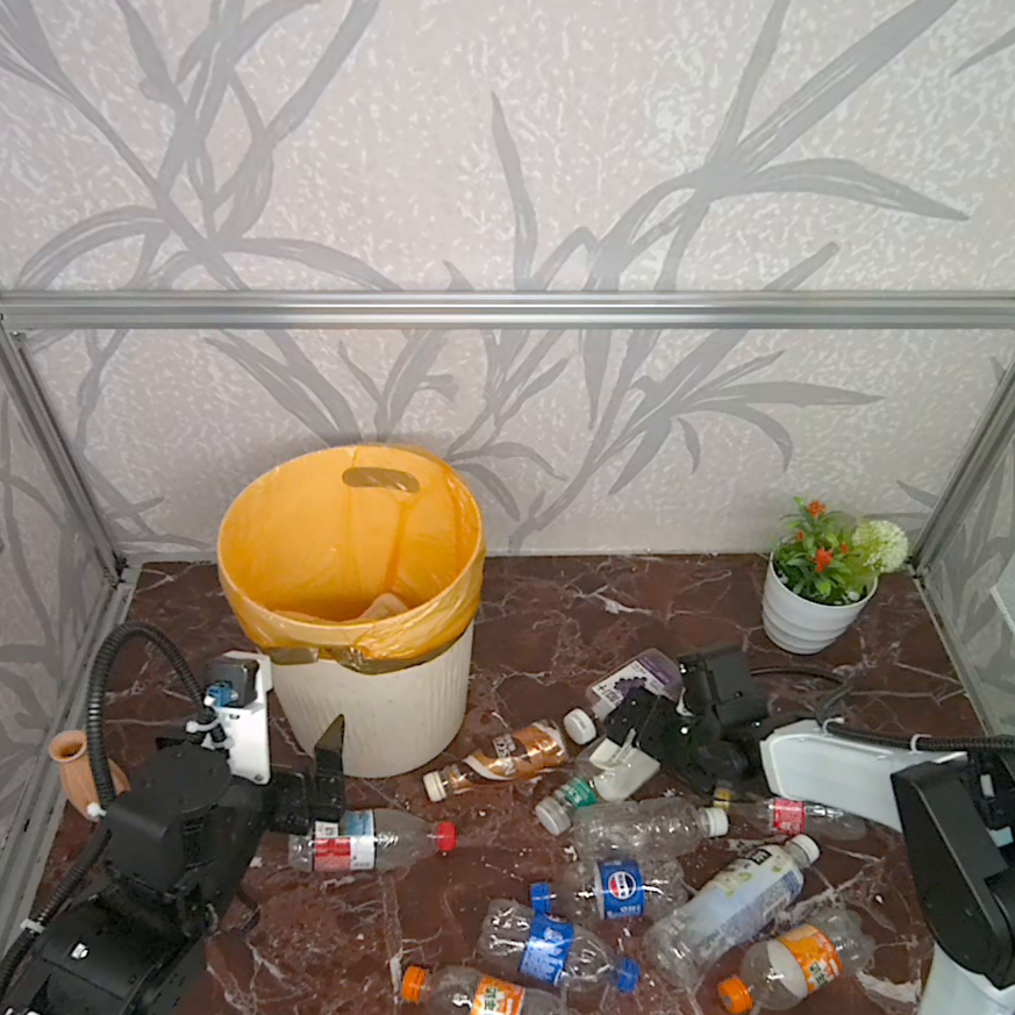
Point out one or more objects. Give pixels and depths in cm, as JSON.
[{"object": "brown Nescafe coffee bottle", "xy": [536, 753], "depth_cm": 96.4}, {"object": "orange Fanta bottle front", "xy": [487, 1007], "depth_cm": 78.6}, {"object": "yellow plastic bin liner", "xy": [372, 556], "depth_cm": 103.0}, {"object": "potted plant red flowers", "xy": [824, 565], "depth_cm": 101.3}, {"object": "Pepsi bottle blue cap", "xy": [615, 887], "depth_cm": 85.9}]
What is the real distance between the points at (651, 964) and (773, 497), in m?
0.670
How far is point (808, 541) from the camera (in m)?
1.018
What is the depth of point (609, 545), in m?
1.266
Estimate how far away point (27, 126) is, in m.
0.830
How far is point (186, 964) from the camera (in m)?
0.514
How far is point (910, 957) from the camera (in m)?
0.875
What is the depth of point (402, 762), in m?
0.981
